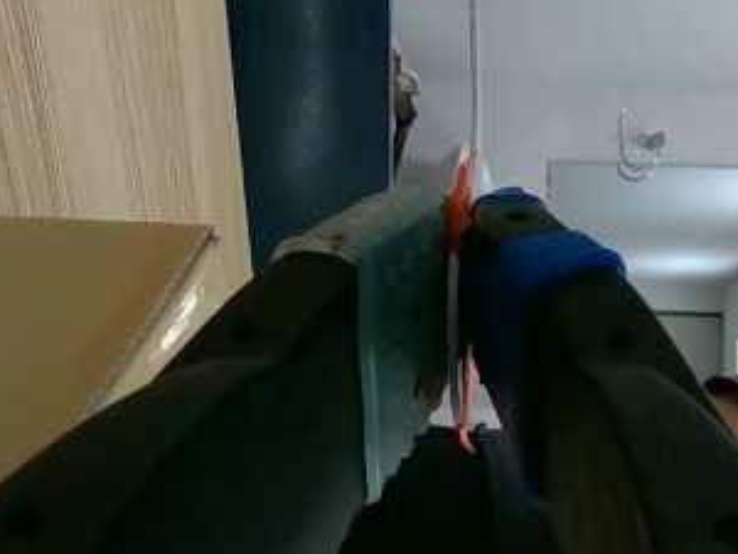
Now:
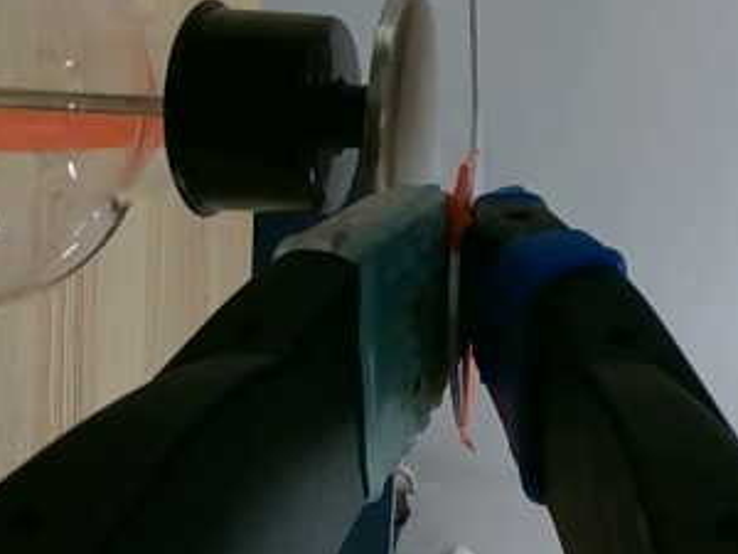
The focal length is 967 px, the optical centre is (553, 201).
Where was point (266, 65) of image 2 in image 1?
moved
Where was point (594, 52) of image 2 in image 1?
out of view
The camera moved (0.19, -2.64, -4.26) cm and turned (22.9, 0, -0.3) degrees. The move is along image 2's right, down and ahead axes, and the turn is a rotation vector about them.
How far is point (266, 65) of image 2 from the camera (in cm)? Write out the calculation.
Match in image 1: it moved, so can't triangulate
Estimated depth: about 16.2 cm
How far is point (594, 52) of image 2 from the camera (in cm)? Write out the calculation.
Match in image 1: out of view, so can't triangulate
Estimated depth: about 130.5 cm
